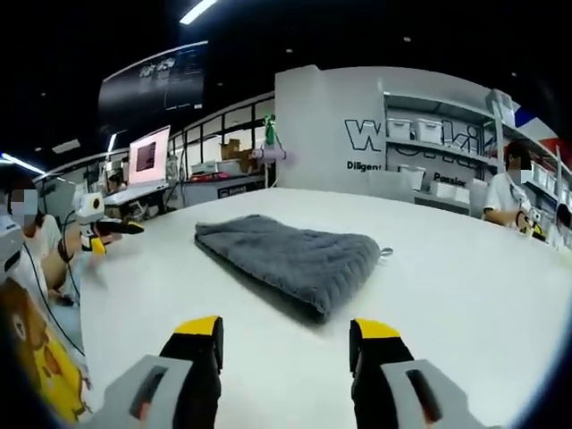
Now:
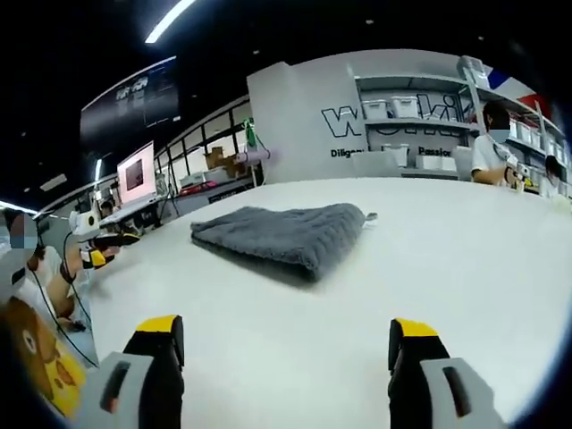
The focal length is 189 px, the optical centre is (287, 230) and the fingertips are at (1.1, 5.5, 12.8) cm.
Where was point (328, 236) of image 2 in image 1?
[343, 275]
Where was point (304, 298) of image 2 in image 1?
[310, 340]
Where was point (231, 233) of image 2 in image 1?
[238, 246]
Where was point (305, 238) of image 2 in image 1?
[319, 275]
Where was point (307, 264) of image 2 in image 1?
[320, 307]
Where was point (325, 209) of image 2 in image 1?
[341, 238]
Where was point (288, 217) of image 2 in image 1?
[301, 239]
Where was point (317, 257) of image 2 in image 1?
[330, 300]
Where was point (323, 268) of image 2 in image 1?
[333, 310]
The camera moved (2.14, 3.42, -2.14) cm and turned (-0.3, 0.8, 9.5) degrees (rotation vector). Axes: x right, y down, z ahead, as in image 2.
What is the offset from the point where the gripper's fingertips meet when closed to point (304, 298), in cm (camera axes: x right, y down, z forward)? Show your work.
Match in image 1: (310, 340)
Lens distortion: too large to triangulate
Depth ≈ 20.3 cm
Right of the camera ≈ 1.9 cm
Down from the camera ≈ 7.8 cm
From the fingertips = (right, down, depth) − fingertips = (1.9, 7.8, 20.3) − (1.1, 5.5, 12.8) = (0.8, 2.3, 7.5) cm
Would closing now pinch that exact spot? no
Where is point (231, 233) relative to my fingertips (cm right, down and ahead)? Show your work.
Match in image 1: (238, 246)
Lens distortion: small
Without the rotation = (238, 246) rotated by (0.3, -0.8, -9.5) degrees = (238, 253)
Parallax in y = 253 − 233 = 20 px
Pixels from centre = 253 − 230 = 23 px
Depth = (focal length × move down − pixels from centre × move ahead) ÷ parallax = (189 × 3.42 − 23 × (-2.14)) ÷ 20 = (646.38 − (-49.22)) ÷ 20 = 695.6 ÷ 20 = 34.8 cm
Right of the camera ≈ -10.7 cm
Down from the camera ≈ 0.6 cm
From the fingertips = (right, down, depth) − fingertips = (-10.7, 0.6, 34.8) − (1.1, 5.5, 12.8) = (-11.8, -4.9, 22.0) cm
Would closing now pinch that exact spot? no
